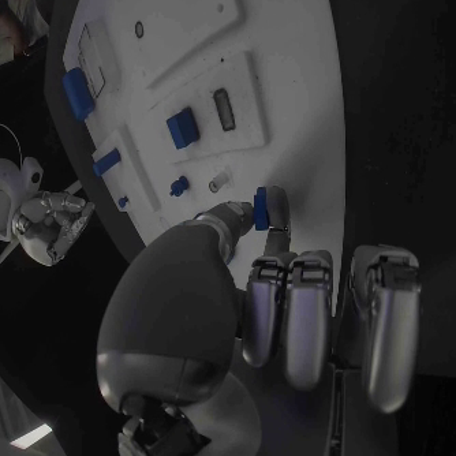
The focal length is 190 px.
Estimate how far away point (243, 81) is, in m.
0.10
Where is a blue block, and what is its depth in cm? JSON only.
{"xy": [183, 130], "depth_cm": 13.0}
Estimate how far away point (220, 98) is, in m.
0.12
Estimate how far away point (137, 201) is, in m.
0.26
